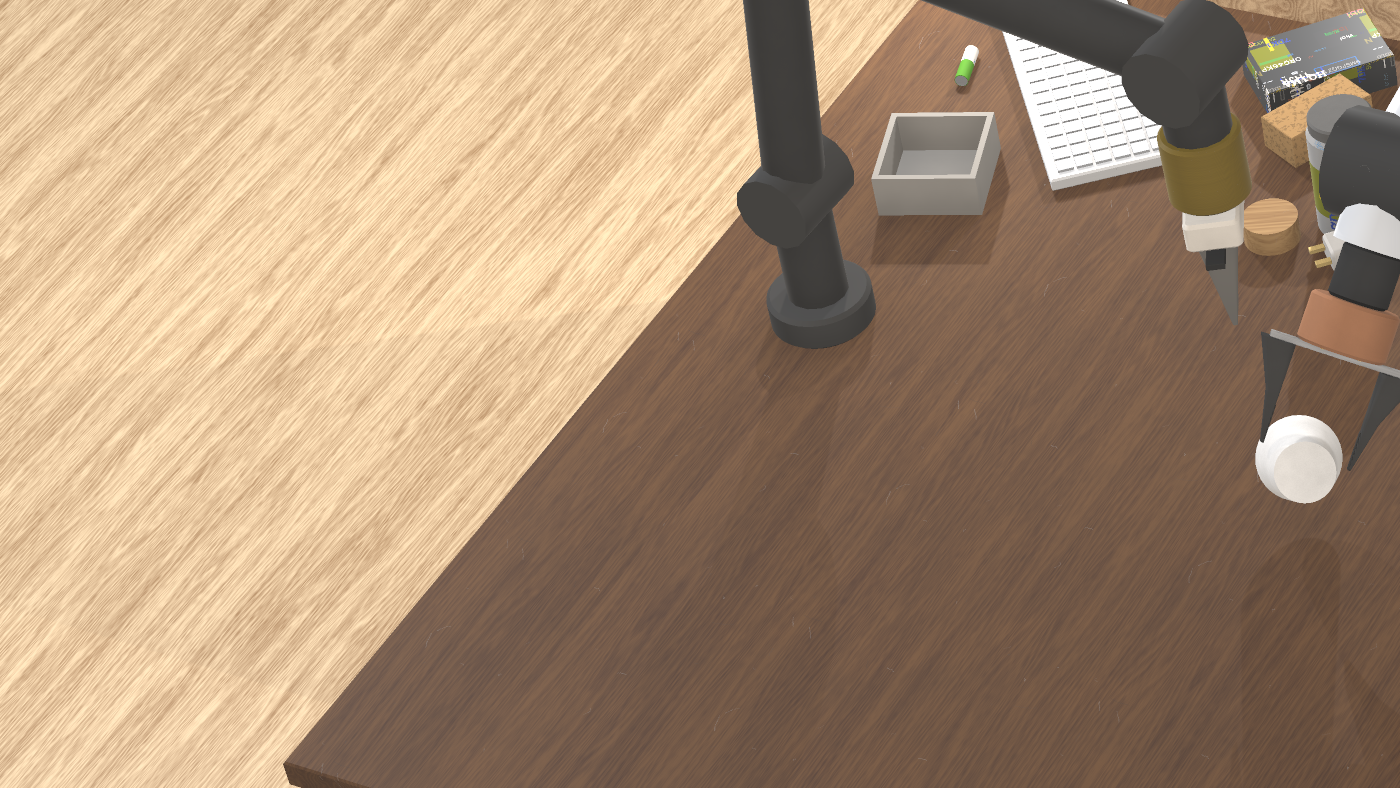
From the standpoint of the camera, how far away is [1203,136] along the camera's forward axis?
14.206ft

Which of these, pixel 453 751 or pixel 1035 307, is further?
pixel 1035 307

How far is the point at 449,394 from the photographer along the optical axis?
5865 mm

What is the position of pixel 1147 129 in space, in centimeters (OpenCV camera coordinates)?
(44.0, -26.0, 493.1)

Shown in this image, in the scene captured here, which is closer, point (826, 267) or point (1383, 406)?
point (1383, 406)

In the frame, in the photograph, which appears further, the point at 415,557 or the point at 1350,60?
the point at 415,557

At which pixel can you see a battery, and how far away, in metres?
(966, 65), 5.071 metres

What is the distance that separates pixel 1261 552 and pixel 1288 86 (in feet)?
2.071

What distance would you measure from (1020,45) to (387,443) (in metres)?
1.092

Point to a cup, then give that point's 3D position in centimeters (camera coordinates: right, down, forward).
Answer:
[1299, 459], at (52.3, 5.7, 437.4)

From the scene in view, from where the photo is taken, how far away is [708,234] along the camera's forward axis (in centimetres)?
600.4

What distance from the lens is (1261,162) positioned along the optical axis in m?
4.885

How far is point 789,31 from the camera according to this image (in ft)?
14.966

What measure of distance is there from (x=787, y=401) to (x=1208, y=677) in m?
0.581

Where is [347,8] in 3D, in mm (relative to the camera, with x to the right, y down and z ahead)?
(-458, -501, 6509)

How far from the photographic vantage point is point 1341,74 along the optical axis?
4.912m

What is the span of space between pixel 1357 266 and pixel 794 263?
0.612m

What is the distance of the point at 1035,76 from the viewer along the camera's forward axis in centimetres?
503.0

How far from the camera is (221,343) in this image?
6020 mm
